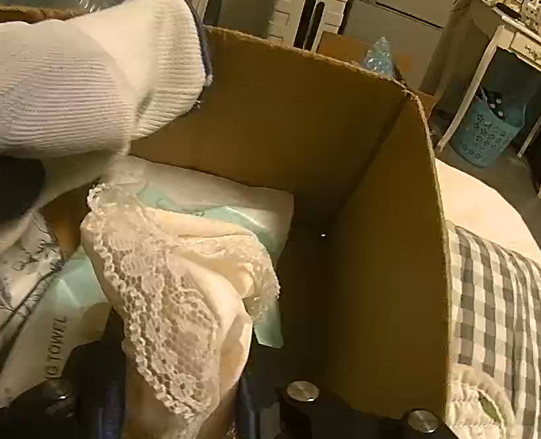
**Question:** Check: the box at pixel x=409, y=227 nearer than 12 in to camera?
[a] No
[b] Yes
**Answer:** b

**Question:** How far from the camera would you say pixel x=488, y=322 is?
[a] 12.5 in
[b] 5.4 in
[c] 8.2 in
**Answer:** c

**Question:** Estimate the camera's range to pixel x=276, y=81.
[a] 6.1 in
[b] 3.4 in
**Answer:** a

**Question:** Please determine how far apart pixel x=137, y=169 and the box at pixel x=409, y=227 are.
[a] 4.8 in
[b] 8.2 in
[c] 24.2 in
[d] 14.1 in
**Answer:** a

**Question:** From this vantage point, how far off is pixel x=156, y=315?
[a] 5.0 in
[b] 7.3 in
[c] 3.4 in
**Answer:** c

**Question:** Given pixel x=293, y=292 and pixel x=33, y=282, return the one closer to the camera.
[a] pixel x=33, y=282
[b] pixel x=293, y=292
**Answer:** a

